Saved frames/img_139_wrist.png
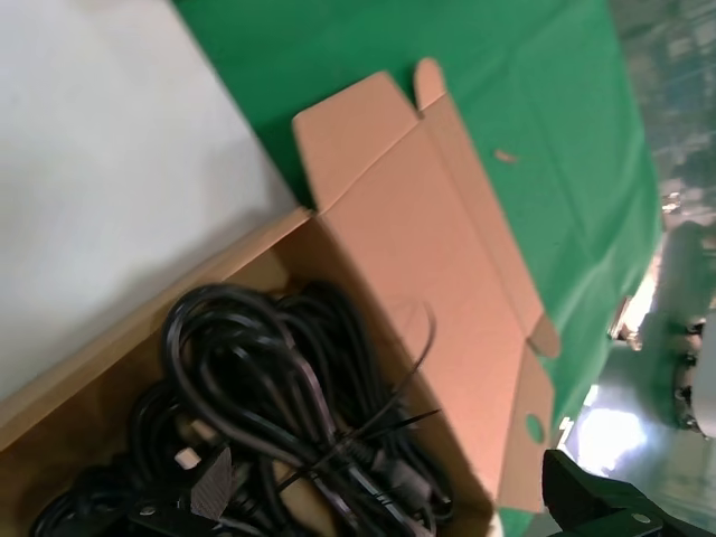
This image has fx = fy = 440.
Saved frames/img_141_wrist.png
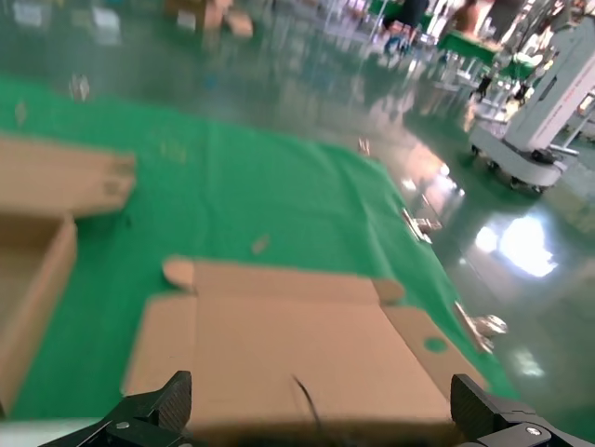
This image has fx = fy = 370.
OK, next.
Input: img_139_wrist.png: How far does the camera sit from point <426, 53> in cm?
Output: 36.6
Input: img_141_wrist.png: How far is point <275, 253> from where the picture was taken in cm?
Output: 50.3
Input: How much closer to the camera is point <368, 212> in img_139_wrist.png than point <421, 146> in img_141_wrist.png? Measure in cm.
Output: 307.4
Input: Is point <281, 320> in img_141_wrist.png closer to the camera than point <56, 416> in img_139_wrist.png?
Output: no
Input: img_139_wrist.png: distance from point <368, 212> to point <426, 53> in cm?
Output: 18.8
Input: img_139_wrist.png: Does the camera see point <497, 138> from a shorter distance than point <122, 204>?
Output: no
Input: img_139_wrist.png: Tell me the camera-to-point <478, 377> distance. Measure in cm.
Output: 32.5
